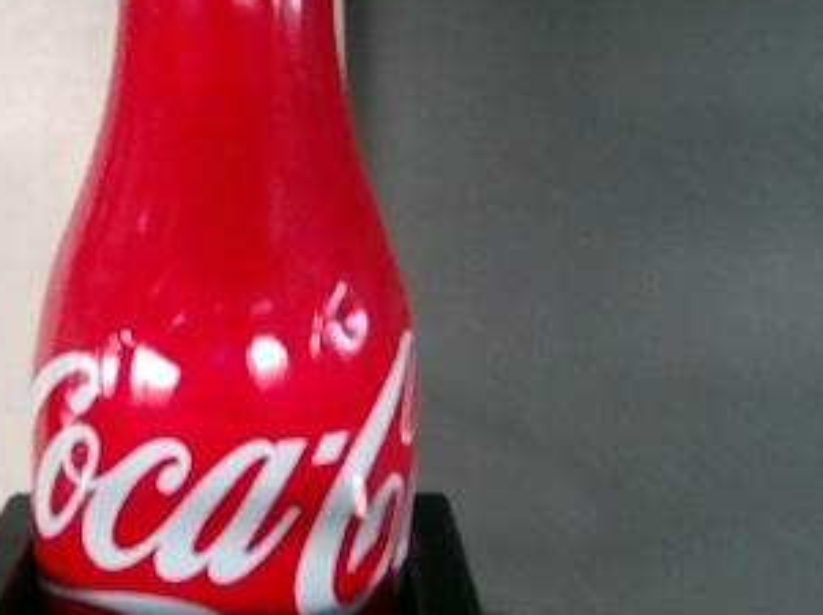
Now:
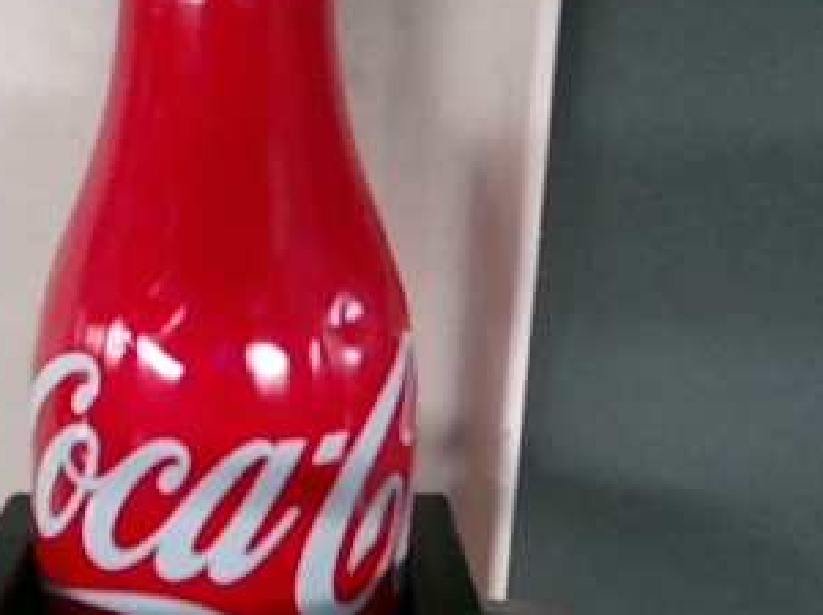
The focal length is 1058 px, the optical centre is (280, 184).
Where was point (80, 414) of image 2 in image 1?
moved
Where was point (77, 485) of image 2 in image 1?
moved
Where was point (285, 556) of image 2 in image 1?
moved
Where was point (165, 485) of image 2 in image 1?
moved
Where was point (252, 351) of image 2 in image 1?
moved
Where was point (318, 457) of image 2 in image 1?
moved
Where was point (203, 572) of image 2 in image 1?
moved
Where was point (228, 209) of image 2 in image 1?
moved
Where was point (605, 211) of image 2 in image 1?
[406, 151]
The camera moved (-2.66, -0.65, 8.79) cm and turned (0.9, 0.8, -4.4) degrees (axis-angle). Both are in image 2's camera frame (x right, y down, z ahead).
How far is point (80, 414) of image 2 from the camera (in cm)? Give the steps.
Same point in image 1: it moved, so can't triangulate
Estimated depth ≈ 12.5 cm
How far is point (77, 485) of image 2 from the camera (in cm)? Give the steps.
Same point in image 1: it moved, so can't triangulate
Estimated depth ≈ 12.5 cm
